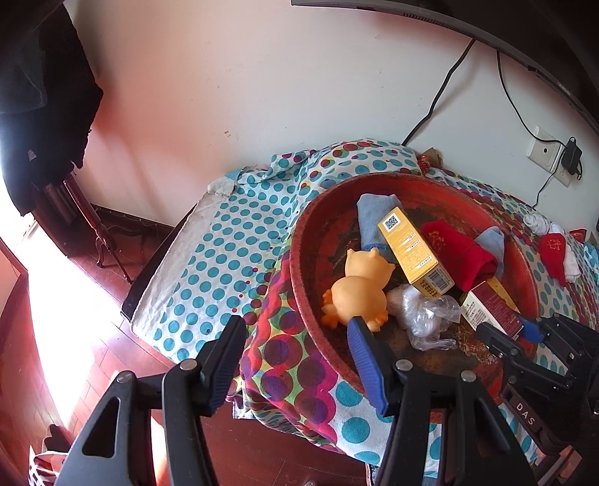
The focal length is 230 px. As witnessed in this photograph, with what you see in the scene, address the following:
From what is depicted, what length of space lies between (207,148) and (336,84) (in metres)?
0.420

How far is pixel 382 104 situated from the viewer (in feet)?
1.175

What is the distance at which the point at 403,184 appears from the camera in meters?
0.309

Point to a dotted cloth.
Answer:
[210, 269]

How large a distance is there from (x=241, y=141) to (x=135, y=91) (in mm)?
468

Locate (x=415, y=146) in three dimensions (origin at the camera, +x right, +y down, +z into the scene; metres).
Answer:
(0.255, -0.238, 0.398)

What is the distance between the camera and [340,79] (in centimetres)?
34.7

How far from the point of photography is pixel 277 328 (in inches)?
8.19

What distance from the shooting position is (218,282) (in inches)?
16.39

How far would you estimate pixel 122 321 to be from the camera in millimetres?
829

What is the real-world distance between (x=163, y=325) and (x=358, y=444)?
0.371m

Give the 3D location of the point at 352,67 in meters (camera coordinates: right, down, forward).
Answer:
(0.109, -0.368, 0.319)

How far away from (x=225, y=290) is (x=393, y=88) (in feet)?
1.662

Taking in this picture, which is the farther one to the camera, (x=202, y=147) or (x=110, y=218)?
(x=110, y=218)

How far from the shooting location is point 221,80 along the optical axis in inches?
16.23

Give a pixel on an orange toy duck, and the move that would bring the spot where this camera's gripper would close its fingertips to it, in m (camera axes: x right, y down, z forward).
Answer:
(359,292), offset (0.052, -0.007, 0.050)

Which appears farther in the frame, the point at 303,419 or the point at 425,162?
the point at 425,162

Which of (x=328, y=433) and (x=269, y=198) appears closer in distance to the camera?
(x=328, y=433)

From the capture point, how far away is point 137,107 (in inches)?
20.58
